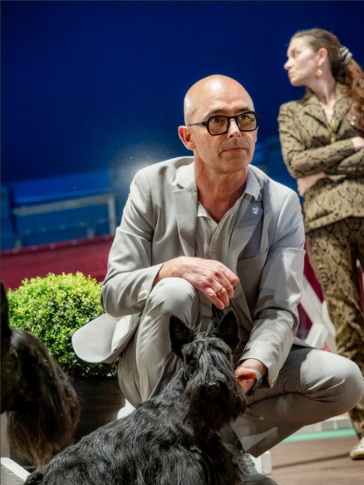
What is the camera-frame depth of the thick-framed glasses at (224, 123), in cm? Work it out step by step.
Opposite edges: (187, 126), (259, 118)
Real size across the line of sight: about 17.0 cm
Apparent size = sqrt((259 - 187)^2 + (126 - 118)^2) = 72 px
Focal length: about 1240 px
Depth = focal length * real size / apparent size = 1240 * 17.0 / 72 = 292.8 cm
